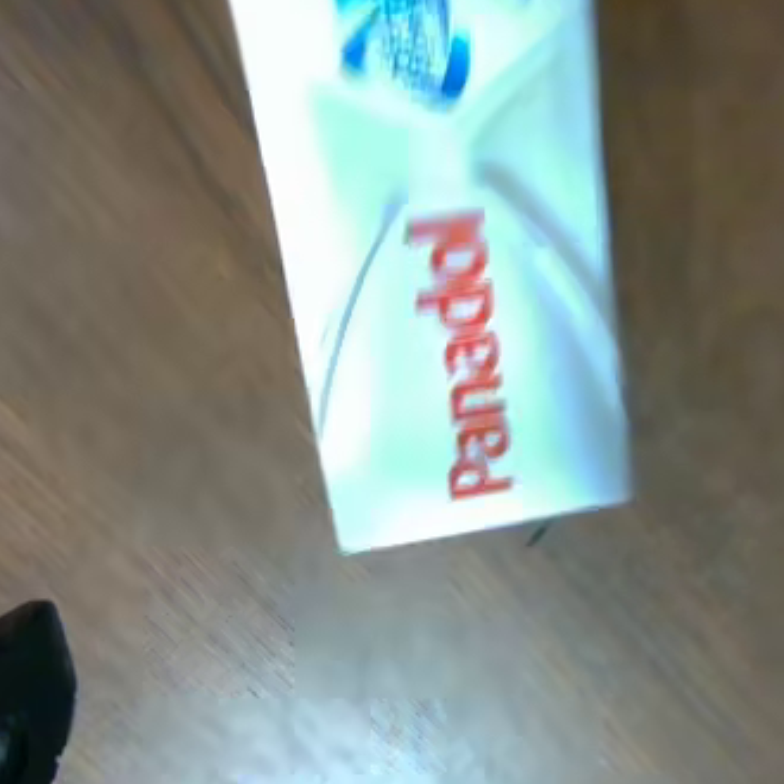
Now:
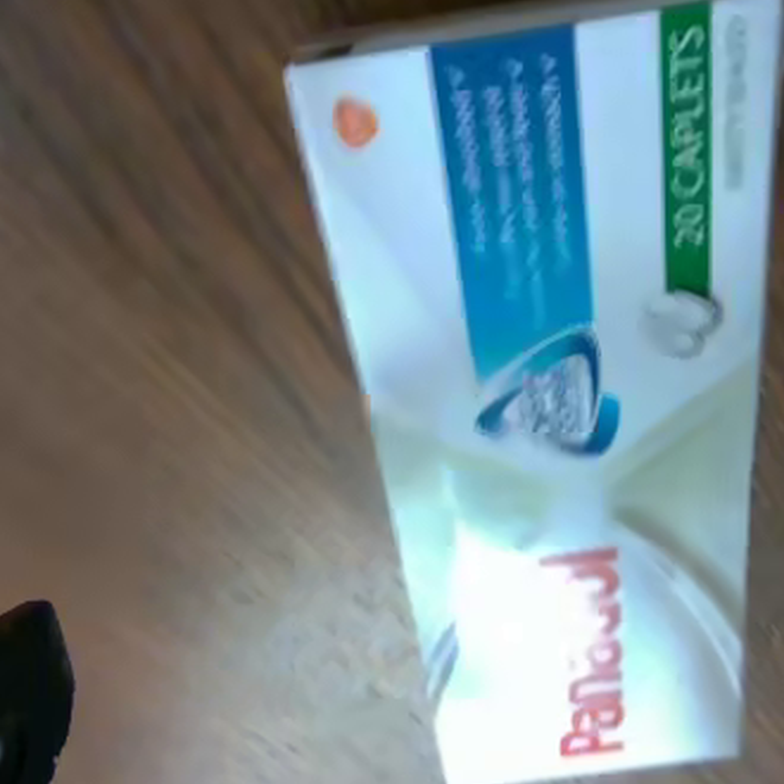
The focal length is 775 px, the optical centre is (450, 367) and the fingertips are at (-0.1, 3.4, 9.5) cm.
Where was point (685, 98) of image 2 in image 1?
out of view
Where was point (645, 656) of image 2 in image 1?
[520, 358]
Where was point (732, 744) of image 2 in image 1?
[621, 482]
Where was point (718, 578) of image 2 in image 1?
[579, 250]
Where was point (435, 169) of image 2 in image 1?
out of view
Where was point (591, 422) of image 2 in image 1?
[445, 64]
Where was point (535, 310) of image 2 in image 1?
out of view
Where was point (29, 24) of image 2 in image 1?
out of view
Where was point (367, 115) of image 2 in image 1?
out of view
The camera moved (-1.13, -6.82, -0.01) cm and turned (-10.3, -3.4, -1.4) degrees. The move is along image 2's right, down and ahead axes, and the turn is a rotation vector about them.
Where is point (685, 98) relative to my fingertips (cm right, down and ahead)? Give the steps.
In image 1: out of view, so can't triangulate
Depth ≈ 8.1 cm
Right of the camera = (x - centre x) × depth / focal length = (685 - 450) × 8.1 / 775 = 2.5 cm
Down from the camera = (y - centre y) × depth / focal length = (98 - 367) × 8.1 / 775 = -2.8 cm
Offset = (right, down, depth) - fingertips = (2.5, -2.8, 8.1) - (-0.1, 3.4, 9.5) = (2.6, -6.2, -1.4) cm
Is that point where the fingertips would close? no
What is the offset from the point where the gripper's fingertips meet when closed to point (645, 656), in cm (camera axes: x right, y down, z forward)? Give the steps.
In image 1: (520, 358)
Lens distortion: small
With the camera's turn undone = (520, 358) rotated by (10.3, 3.4, 1.4) degrees = (570, 219)
Shift in y = 219 - 656 = -437 px
Pixels from centre = 219 - 367 = -148 px
Depth = (focal length × move down - pixels from centre × move ahead) / shift = (775 × (-6.82) - (-148) × (-0.01)) / (-437) = (-5285.5 - 1.48) / (-437) = -5286.98 / (-437) = 12.1 cm
Right of the camera = (x - centre x) × depth / focal length = (645 - 450) × 12.1 / 775 = 3.0 cm
Down from the camera = (y - centre y) × depth / focal length = (656 - 367) × 12.1 / 775 = 4.5 cm
Offset = (right, down, depth) - fingertips = (3.0, 4.5, 12.1) - (-0.1, 3.4, 9.5) = (3.1, 1.1, 2.6) cm
Is that point where the fingertips would close? no
